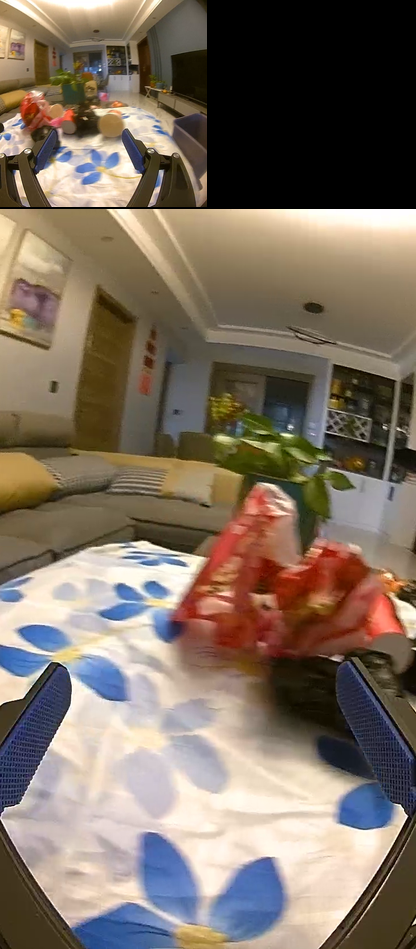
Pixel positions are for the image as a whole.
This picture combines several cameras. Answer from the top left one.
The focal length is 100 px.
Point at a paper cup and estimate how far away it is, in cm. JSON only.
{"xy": [110, 124], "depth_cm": 24.6}
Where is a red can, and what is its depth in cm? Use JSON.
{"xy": [69, 121], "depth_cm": 28.9}
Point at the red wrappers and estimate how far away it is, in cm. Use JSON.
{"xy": [32, 113], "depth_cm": 24.6}
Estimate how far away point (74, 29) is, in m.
2.81
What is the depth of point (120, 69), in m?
4.49
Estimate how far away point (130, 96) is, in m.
3.29
